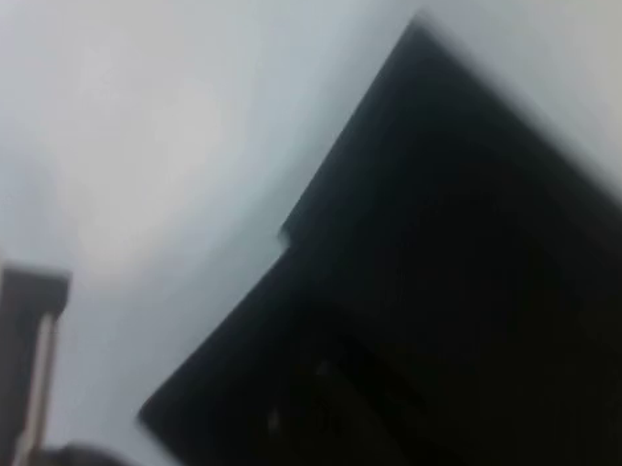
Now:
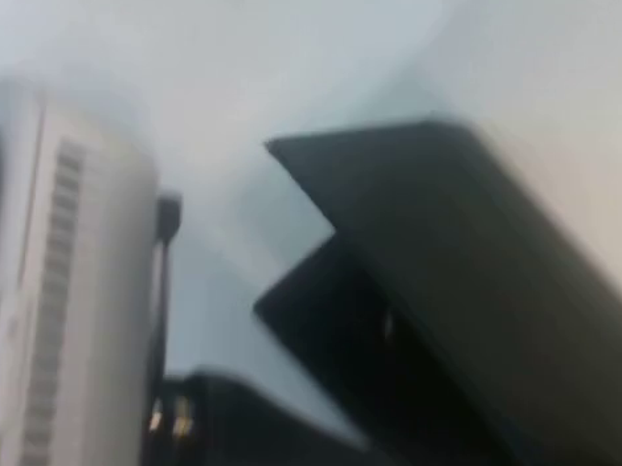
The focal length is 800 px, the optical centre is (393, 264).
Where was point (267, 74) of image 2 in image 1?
[184, 148]
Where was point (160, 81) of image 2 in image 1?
[85, 151]
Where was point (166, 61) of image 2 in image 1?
[90, 133]
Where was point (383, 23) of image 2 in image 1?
[289, 105]
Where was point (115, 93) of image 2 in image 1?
[42, 161]
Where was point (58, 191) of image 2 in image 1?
out of view
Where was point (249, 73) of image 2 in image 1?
[167, 146]
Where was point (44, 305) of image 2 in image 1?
out of view
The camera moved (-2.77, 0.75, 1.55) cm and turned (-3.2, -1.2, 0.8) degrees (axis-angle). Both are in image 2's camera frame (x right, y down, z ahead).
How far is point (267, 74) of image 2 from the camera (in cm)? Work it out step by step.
Same point in image 1: (184, 148)
Lens distortion: small
Without the rotation = (184, 148) rotated by (3.2, 1.2, -0.8) degrees = (198, 106)
Parallax in x = 198 − 267 = -69 px
Pixels from centre = 198 − 393 = -195 px
Depth = (focal length × move right − pixels from centre × move ahead) / parallax = (800 × (-2.77) − (-195) × 1.55) / (-69) = (-2216 − (-302.25)) / (-69) = -1913.75 / (-69) = 27.7 cm
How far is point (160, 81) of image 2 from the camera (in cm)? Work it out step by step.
Same point in image 1: (85, 151)
Lens distortion: small
Without the rotation = (85, 151) rotated by (3.2, 1.2, -0.8) degrees = (99, 110)
Parallax in x = 99 − 160 = -61 px
Pixels from centre = 99 − 393 = -294 px
Depth = (focal length × move right − pixels from centre × move ahead) / parallax = (800 × (-2.77) − (-294) × 1.55) / (-61) = (-2216 − (-455.7)) / (-61) = -1760.3 / (-61) = 28.9 cm
